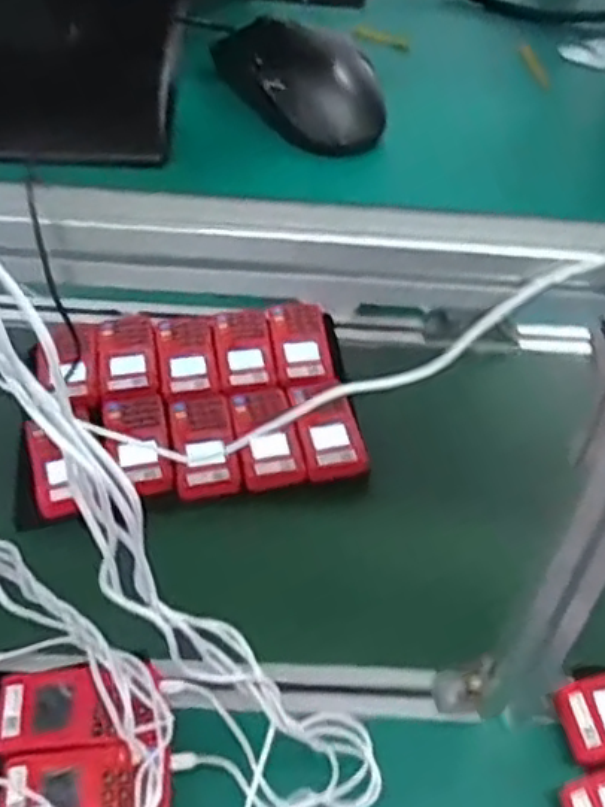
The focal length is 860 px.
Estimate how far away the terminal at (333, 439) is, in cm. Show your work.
Edge pixels: (317, 384), (341, 480)
Actual size ≈ 10.6 cm
Size in pixels = √((341 − 317)² + (480 − 384)²) = 99 px
Depth = focal length × actual size ÷ size in pixels = 860 × 10.6 ÷ 99 = 92.1 cm
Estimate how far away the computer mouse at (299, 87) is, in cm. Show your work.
Edge pixels: (246, 25), (375, 147)
Actual size ≈ 8.8 cm
Size in pixels = √((375 − 246)² + (147 − 25)²) = 178 px
Depth = focal length × actual size ÷ size in pixels = 860 × 8.8 ÷ 178 = 42.5 cm
